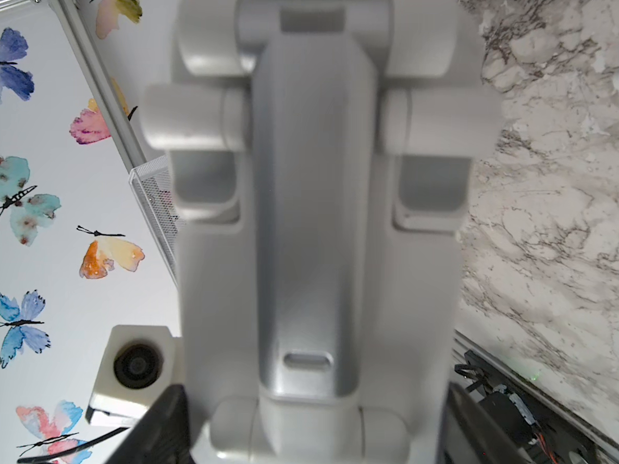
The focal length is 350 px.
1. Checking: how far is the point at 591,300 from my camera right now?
314 mm
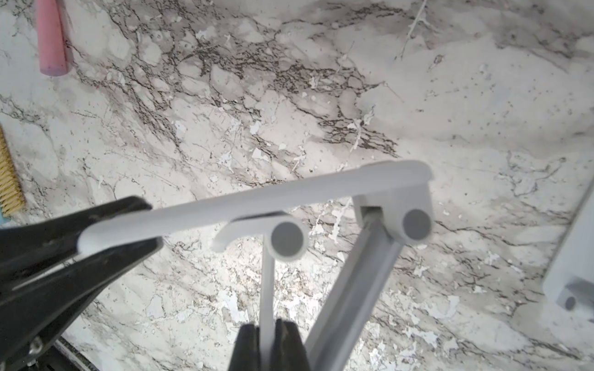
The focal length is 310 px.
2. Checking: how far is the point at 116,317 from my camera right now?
350 mm
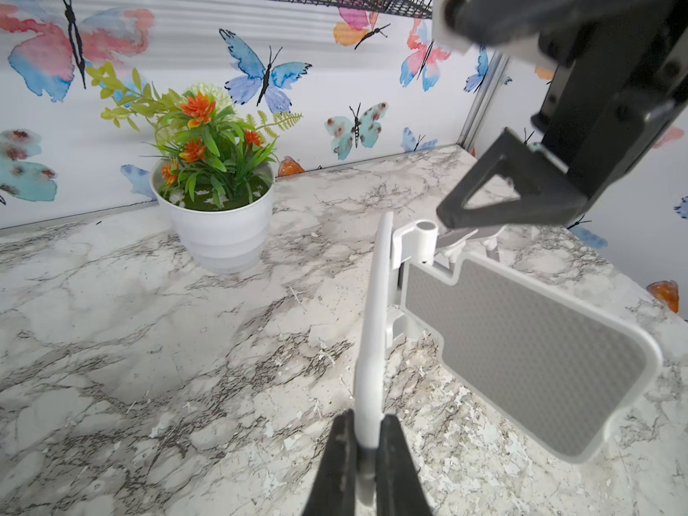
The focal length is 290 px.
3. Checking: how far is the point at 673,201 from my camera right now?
500 mm
